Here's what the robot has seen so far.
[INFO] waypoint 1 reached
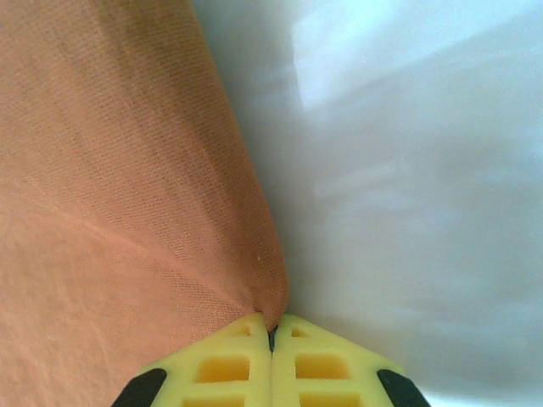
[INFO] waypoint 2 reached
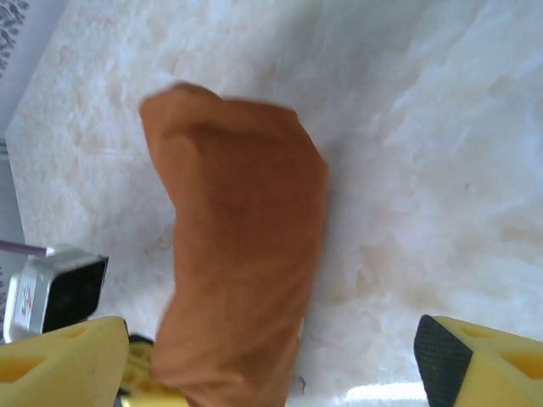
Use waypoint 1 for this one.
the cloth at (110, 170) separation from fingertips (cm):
7
